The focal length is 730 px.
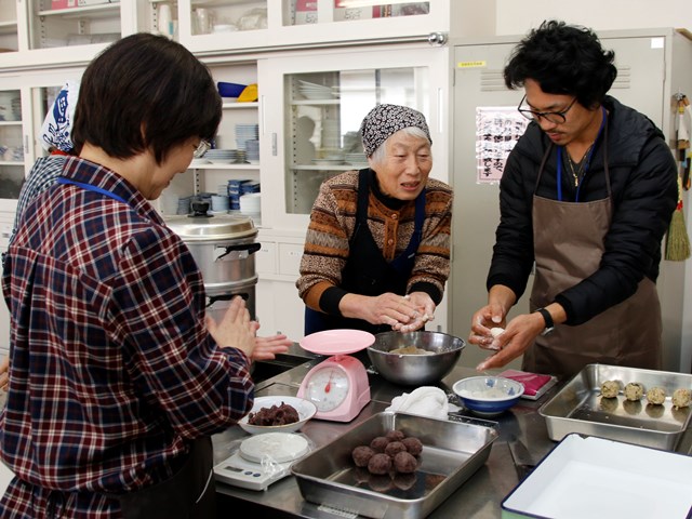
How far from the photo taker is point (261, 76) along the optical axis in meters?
3.99

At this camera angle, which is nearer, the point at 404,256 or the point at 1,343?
the point at 404,256

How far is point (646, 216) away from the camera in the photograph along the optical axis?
201 cm

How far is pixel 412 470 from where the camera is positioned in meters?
1.39

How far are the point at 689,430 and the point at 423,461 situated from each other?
1.99 feet

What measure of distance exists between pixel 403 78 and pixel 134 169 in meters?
2.78

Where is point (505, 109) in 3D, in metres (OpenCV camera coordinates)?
(0.72, -0.68, 3.30)

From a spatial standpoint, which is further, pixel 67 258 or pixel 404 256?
pixel 404 256

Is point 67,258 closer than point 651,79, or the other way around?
point 67,258

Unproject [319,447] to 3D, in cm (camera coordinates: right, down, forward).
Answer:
(-6, 39, 152)

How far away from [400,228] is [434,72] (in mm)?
1415

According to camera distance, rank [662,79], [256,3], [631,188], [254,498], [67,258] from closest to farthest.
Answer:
[67,258], [254,498], [631,188], [662,79], [256,3]

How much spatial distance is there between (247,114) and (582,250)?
2.92 m

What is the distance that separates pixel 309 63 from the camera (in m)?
3.83

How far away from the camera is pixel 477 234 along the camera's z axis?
343 cm

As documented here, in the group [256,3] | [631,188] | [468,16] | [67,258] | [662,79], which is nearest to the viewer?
[67,258]

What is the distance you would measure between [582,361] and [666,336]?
1.52 metres

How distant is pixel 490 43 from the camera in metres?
3.28

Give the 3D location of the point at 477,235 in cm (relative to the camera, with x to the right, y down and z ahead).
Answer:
(62, -11, 343)

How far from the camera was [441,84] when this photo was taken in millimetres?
3465

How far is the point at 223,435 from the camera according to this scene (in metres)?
1.63

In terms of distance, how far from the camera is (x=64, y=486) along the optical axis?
109 centimetres

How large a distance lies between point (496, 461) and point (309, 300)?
0.93 m
